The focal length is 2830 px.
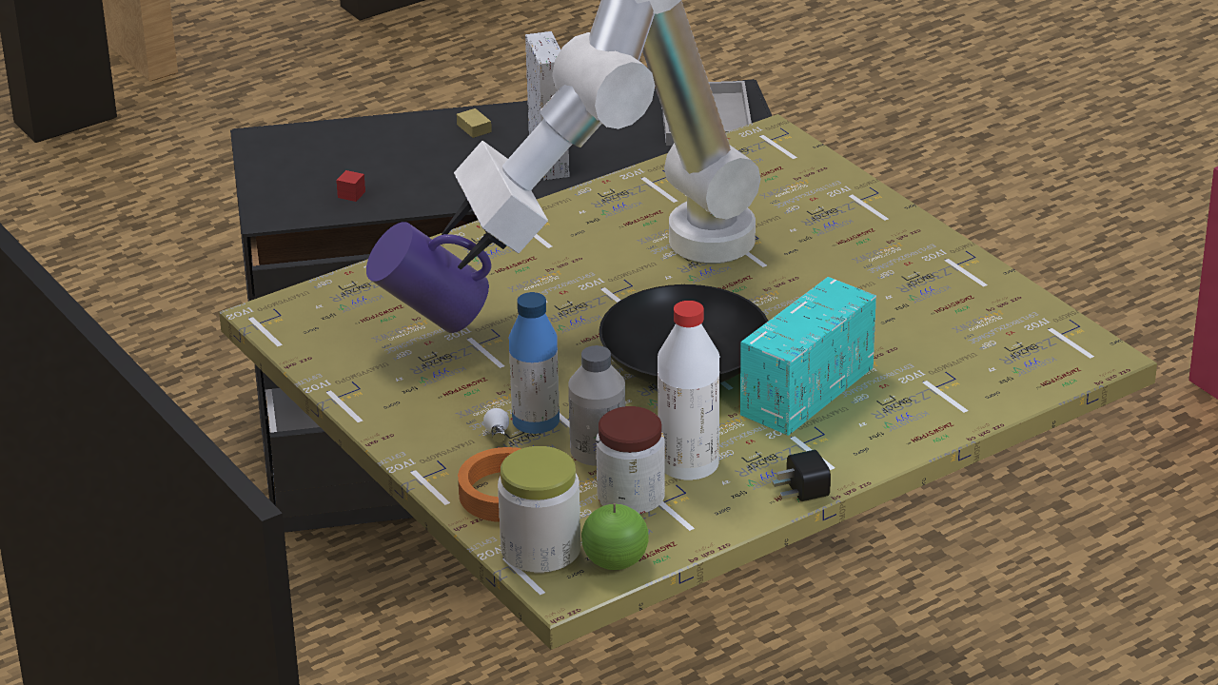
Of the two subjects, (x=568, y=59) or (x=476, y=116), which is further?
(x=476, y=116)

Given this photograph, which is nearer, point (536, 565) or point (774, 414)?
point (536, 565)

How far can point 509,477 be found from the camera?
9.008 feet

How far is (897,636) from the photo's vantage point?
391.1cm

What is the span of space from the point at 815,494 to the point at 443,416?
16.51 inches

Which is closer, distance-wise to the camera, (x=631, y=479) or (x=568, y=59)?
(x=631, y=479)

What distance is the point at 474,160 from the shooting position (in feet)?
10.13

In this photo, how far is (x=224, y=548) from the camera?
2.54 m

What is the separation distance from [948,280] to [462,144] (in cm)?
103.7

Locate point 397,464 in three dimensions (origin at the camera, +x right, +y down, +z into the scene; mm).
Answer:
(-220, 127, 2945)

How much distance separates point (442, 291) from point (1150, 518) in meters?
1.48

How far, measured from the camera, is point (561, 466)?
2759 mm

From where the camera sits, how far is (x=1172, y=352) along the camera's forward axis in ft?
14.72

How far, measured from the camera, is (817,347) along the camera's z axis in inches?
116.61

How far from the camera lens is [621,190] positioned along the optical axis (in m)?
3.40

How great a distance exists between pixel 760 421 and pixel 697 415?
14.2 centimetres

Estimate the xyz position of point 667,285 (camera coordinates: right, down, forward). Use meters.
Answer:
(0.065, -0.063, 3.146)
